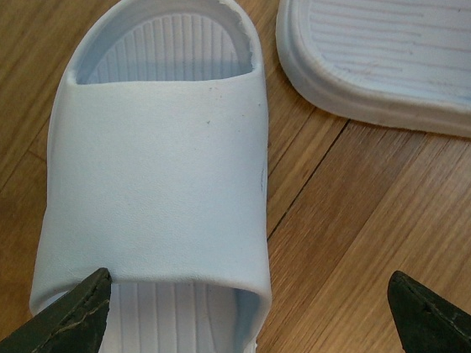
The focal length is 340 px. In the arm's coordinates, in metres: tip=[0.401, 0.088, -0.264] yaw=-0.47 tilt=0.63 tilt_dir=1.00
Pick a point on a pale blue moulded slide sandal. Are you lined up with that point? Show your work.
Pale blue moulded slide sandal: pixel (157, 135)
Spot straight below the gripper: (241, 274)
Offset right in the picture ~ -0.031 m
Offset up in the picture ~ 0.049 m
Picture right, in the arm's axes = (cos(yaw), sin(yaw)) = (cos(-0.47), sin(-0.47)) = (0.892, -0.453)
Picture up, in the arm's axes = (-sin(yaw), cos(yaw)) = (0.453, 0.892)
Move = offset right * picture right + offset up * picture up = -0.031 * (0.892, -0.453) + 0.049 * (0.453, 0.892) = (-0.005, 0.058) m
New position = tip + move = (0.401, 0.088) + (-0.005, 0.058) = (0.396, 0.146) m
Distance to move = sqrt((-0.005)**2 + 0.058**2) = 0.058 m
Lined up (within 0.02 m)? 0.058 >= 0.02, so no
